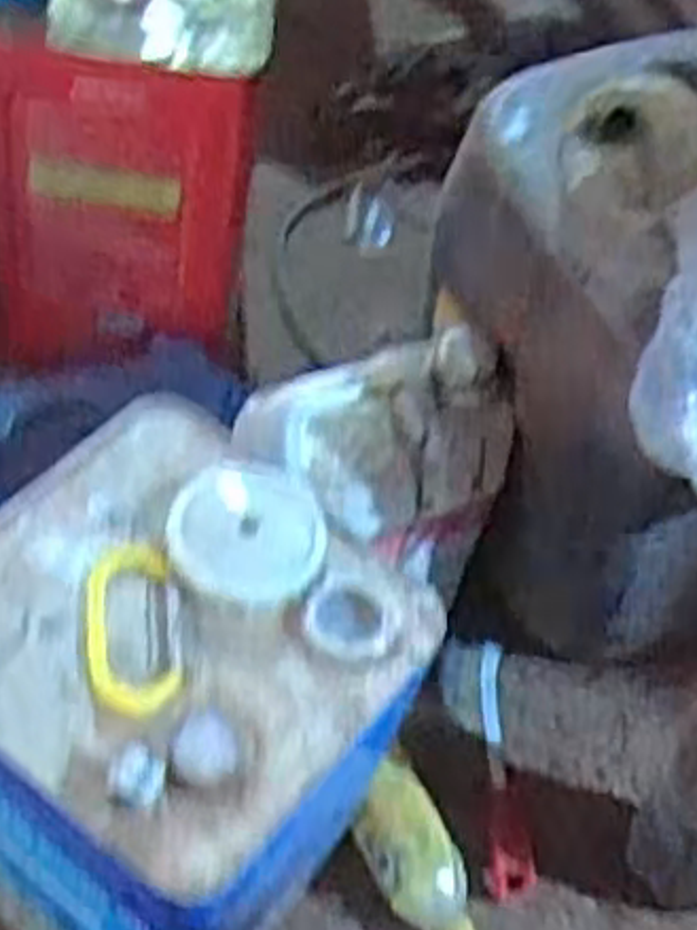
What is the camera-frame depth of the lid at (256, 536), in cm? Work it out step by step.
Opposite edges: (164, 536), (329, 536)
Actual size across the view ≈ 9.2 cm
Apparent size = 329 - 164 = 165 px
Focal length ≈ 1320 px
Distance from the camera = focal length × actual size / apparent size = 1320 × 9.2 / 165 = 73.6 cm
